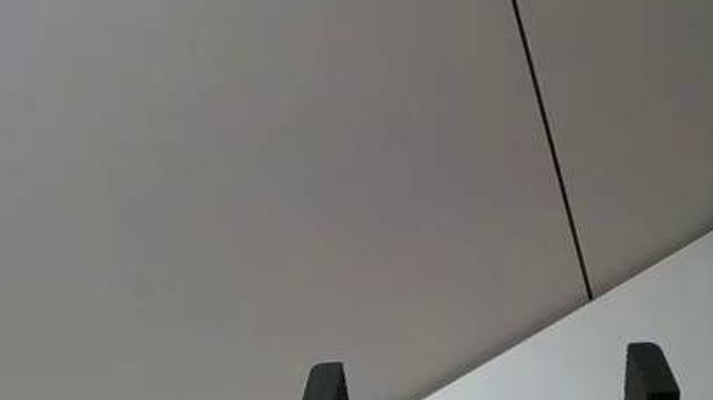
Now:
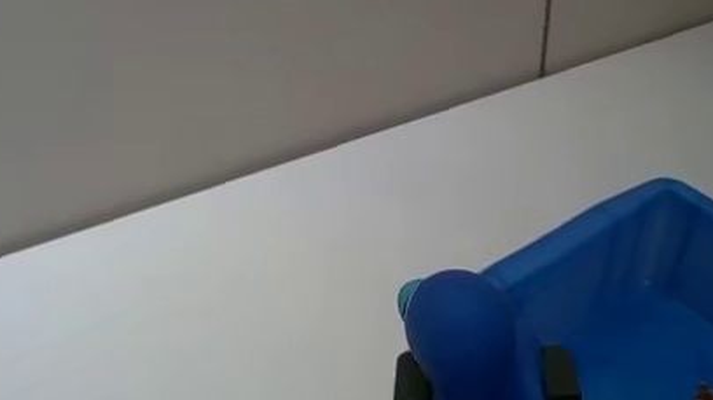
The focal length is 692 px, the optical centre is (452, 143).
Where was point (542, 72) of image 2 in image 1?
[590, 296]
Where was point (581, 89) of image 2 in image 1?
[626, 309]
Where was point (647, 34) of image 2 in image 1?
[701, 225]
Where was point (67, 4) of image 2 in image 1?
[113, 358]
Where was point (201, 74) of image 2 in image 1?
[240, 386]
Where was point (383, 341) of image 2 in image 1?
out of view
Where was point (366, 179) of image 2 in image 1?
out of view
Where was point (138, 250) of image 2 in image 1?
out of view
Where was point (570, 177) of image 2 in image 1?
out of view
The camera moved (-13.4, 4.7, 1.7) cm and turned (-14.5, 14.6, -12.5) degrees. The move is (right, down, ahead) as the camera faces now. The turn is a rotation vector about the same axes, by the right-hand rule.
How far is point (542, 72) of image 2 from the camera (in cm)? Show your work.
In image 1: (590, 296)
Lens distortion: small
With the camera's turn undone = (590, 296) rotated by (14.5, -14.6, 12.5) degrees = (395, 124)
Disparity in x = 395 − 542 = -147 px
Pixels from centre = 395 − 452 = -57 px
Depth = (focal length × move right − pixels from centre × move ahead) / disparity = (692 × (-13.4) − (-57) × 1.7) / (-147) = (-9272.8 − (-96.9)) / (-147) = -9175.9 / (-147) = 62.4 cm
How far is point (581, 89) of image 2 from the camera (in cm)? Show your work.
In image 1: (626, 309)
Lens distortion: small
With the camera's turn undone = (626, 309) rotated by (14.5, -14.6, 12.5) degrees = (425, 142)
Disparity in x = 425 − 581 = -156 px
Pixels from centre = 425 − 452 = -27 px
Depth = (focal length × move right − pixels from centre × move ahead) / disparity = (692 × (-13.4) − (-27) × 1.7) / (-156) = (-9272.8 − (-45.9)) / (-156) = -9226.9 / (-156) = 59.1 cm
